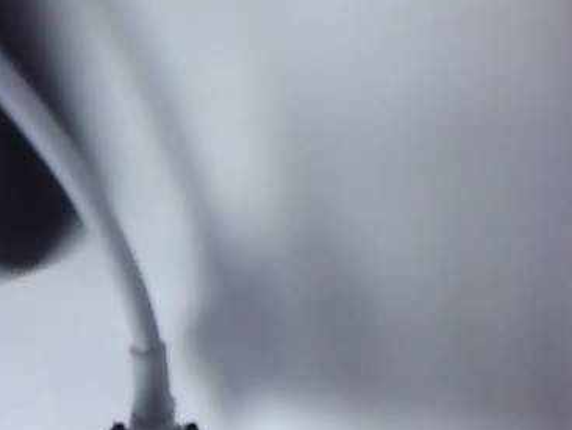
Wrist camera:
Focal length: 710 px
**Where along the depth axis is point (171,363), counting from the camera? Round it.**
roughly 12cm

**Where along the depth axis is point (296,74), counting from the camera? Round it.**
roughly 9cm

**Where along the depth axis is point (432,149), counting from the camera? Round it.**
roughly 9cm

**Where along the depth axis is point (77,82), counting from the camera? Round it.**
roughly 10cm

